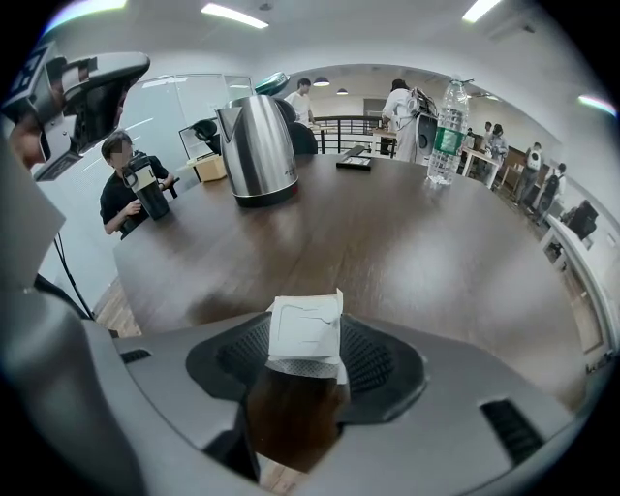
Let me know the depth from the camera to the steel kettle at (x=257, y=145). roughly 21.7 centimetres
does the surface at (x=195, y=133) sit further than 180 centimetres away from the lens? no
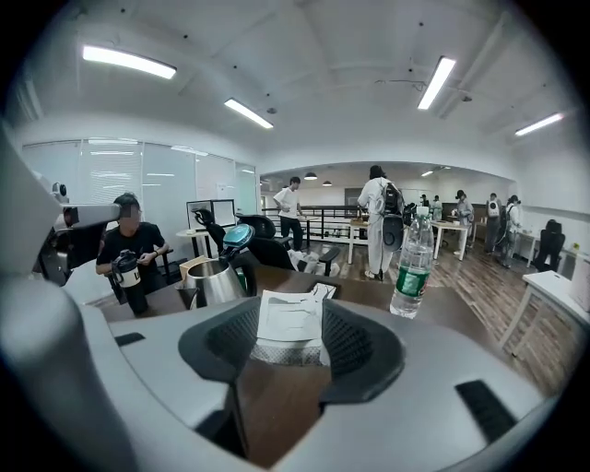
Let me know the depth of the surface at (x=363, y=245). roughly 354.8 centimetres
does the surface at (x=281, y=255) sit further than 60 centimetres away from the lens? yes
